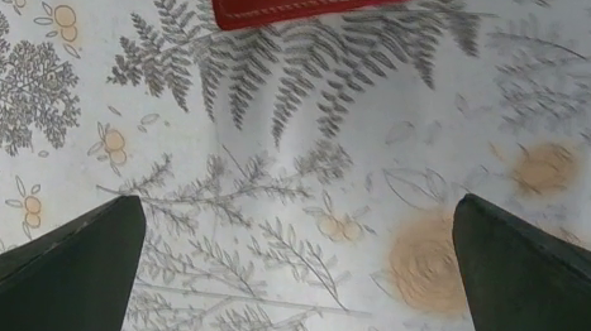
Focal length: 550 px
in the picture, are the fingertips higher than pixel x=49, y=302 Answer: yes
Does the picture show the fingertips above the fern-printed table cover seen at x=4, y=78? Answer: no
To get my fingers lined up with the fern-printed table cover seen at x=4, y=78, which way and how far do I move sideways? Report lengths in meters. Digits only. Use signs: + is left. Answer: 0.140
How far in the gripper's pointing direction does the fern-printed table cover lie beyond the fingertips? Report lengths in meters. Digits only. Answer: 0.107
